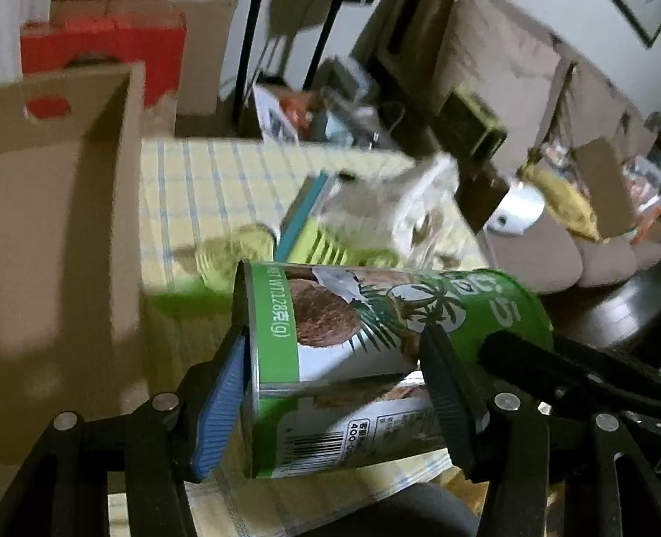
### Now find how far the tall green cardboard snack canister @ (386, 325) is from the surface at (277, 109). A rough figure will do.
~69 centimetres

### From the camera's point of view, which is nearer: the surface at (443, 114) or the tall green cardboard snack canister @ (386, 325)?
The tall green cardboard snack canister @ (386, 325)

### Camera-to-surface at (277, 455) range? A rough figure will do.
~10 centimetres

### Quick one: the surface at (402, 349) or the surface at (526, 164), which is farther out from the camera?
The surface at (526, 164)

